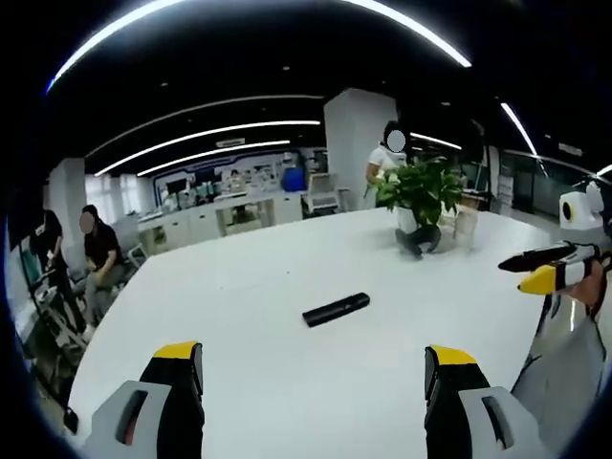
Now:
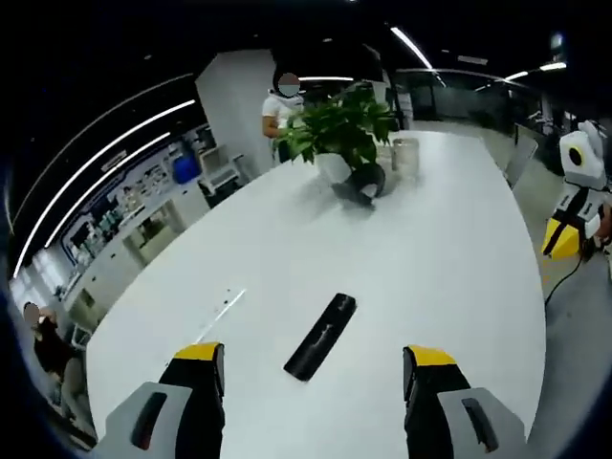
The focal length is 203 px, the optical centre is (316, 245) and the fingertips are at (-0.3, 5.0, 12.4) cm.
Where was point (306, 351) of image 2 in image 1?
[322, 313]
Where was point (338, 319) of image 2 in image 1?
[354, 304]
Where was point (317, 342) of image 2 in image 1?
[333, 311]
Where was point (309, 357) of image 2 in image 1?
[322, 316]
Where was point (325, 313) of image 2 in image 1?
[347, 298]
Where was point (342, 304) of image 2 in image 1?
[362, 299]
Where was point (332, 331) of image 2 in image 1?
[346, 309]
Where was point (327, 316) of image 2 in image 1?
[348, 301]
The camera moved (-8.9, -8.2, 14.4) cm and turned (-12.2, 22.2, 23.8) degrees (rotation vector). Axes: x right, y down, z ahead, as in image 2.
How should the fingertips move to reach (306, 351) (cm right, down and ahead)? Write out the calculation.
Same point in image 1: (322, 313)
Lens distortion: too large to triangulate
Depth ≈ 25.6 cm
Right of the camera ≈ -1.4 cm
Down from the camera ≈ 14.9 cm
From the fingertips = (right, down, depth) - fingertips = (-1.4, 14.9, 25.6) - (-0.3, 5.0, 12.4) = (-1.1, 9.9, 13.2) cm
Between the fingers? no
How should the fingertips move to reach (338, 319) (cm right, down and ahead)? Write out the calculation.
Same point in image 1: (354, 304)
Lens distortion: small
Corrected for the turn = (354, 304) rotated by (12.2, -22.2, -23.8) degrees = (287, 256)
Parallax in y = 256 - 319 = -63 px
Pixels from centre = 256 - 245 = 11 px
Depth = (focal length × move down - pixels from centre × move ahead) / parallax = (203 × (-8.2) - 11 × 14.4) / (-63) = (-1664.6 - 158.4) / (-63) = -1823 / (-63) = 28.9 cm
Right of the camera ≈ 3.4 cm
Down from the camera ≈ 11.2 cm
From the fingertips = (right, down, depth) - fingertips = (3.4, 11.2, 28.9) - (-0.3, 5.0, 12.4) = (3.7, 6.2, 16.5) cm
Between the fingers? no
